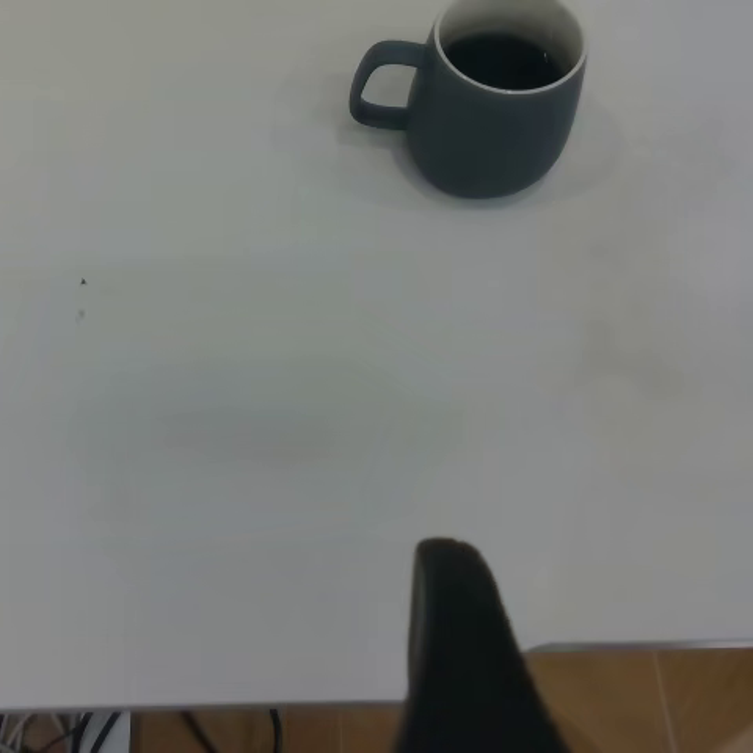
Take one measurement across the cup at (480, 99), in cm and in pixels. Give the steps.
Physical size: about 12.7 cm
Edge pixels: (350, 99), (579, 99)
Apparent size = 579 - 350 = 229 px
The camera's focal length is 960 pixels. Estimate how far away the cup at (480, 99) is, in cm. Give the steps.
Distance from the camera = focal length * physical size / apparent size = 960 * 12.7 / 229 = 53.2 cm
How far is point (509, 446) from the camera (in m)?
0.489
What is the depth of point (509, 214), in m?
0.557
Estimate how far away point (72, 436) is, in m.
0.498
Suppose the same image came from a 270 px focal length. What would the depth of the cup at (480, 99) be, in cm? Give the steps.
Distance from the camera = focal length * physical size / apparent size = 270 * 12.7 / 229 = 15.0 cm
